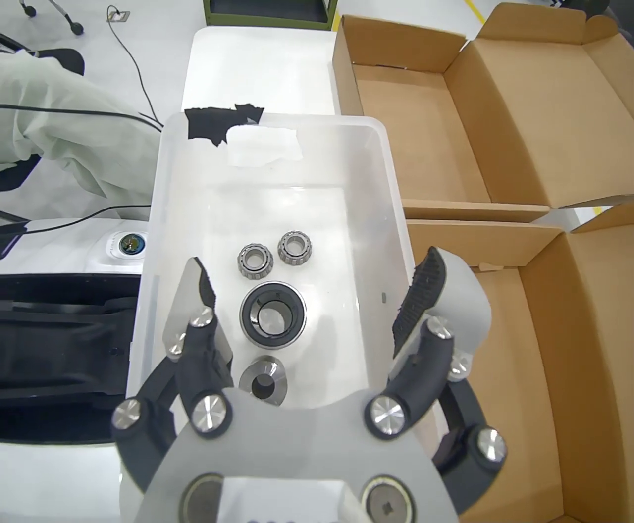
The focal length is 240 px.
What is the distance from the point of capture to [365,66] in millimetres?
380

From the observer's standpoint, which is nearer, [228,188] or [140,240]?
[228,188]

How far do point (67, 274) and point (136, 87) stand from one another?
112.7cm

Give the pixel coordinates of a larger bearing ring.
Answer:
(272,315)

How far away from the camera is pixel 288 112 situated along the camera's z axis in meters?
0.341

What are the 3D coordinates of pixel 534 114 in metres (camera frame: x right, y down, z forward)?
(0.301, -0.181, 0.284)

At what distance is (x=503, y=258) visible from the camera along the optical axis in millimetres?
267

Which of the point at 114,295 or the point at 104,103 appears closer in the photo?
the point at 104,103

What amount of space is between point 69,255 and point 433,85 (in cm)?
76.2

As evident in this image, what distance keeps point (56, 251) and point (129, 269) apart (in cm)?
16.2

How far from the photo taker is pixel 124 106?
18.62 inches

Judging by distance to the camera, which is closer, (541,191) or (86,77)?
(541,191)

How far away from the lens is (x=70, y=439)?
366mm

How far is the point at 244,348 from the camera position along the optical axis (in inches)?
9.24

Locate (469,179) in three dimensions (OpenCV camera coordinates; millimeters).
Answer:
(234, -104, 329)

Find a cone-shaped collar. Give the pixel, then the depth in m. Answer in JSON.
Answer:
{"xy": [262, 380], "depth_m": 0.183}

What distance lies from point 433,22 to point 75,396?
2.733m

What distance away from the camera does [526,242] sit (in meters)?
0.248

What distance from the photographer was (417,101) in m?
0.367
